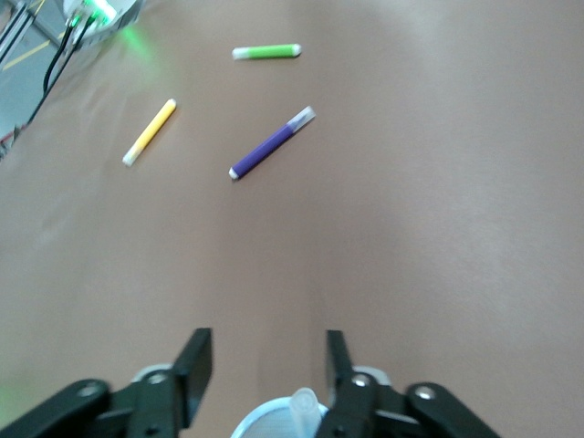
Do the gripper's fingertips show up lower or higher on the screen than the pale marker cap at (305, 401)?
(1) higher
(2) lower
1

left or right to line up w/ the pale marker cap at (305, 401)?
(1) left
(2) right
2

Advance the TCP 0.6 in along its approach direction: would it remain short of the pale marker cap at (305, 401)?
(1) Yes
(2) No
1

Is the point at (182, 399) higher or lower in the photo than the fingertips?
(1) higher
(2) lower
2

